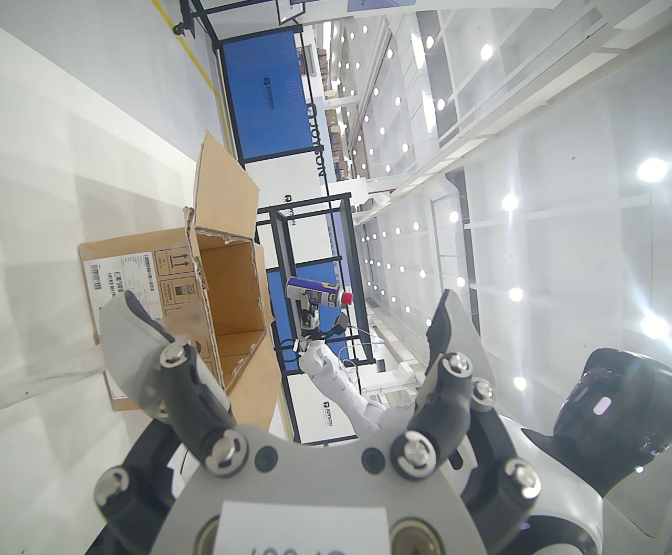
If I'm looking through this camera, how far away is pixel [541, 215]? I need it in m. 3.71 meters
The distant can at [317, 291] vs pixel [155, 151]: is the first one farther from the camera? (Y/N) Y
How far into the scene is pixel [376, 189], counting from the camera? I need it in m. 5.68 meters
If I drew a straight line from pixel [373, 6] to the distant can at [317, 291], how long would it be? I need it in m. 3.99 meters
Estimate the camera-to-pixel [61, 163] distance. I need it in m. 0.30 meters
